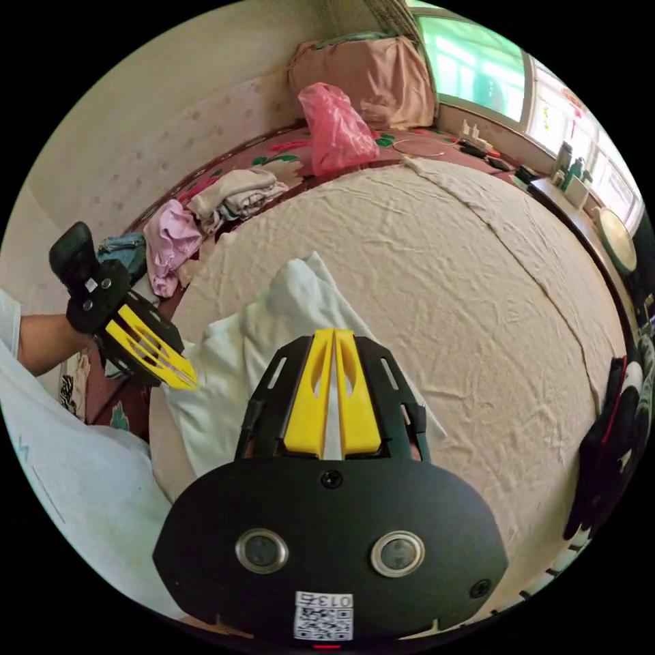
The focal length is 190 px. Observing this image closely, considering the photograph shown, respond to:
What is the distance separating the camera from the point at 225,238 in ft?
1.057

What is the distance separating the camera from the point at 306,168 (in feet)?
1.877

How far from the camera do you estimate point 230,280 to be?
0.922ft

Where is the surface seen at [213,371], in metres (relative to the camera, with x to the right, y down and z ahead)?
(-0.143, 0.050, 0.217)

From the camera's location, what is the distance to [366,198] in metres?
0.308

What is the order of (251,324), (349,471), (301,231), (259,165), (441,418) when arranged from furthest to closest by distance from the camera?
(259,165) → (301,231) → (251,324) → (441,418) → (349,471)

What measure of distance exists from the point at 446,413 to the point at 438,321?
108mm

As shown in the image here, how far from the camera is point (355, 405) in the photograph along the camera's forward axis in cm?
7.2

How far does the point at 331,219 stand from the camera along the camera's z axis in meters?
0.296

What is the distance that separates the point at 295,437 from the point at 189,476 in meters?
0.273

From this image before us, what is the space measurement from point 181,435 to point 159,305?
15.83 inches

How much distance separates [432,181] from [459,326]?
0.357 m

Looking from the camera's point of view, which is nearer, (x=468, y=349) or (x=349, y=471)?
(x=349, y=471)

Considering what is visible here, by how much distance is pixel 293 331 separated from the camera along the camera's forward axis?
0.218 metres

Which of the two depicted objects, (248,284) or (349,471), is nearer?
(349,471)

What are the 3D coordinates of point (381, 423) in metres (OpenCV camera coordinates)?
(0.020, 0.033, 0.064)

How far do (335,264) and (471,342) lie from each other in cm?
20.6

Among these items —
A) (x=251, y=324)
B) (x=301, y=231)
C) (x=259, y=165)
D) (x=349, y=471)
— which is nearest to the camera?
(x=349, y=471)

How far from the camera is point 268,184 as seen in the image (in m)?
0.407

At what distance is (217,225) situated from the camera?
0.404m

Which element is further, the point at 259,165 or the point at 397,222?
the point at 259,165

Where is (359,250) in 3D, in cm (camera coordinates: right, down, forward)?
(5.0, -12.0, 26.2)

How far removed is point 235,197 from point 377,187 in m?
0.334
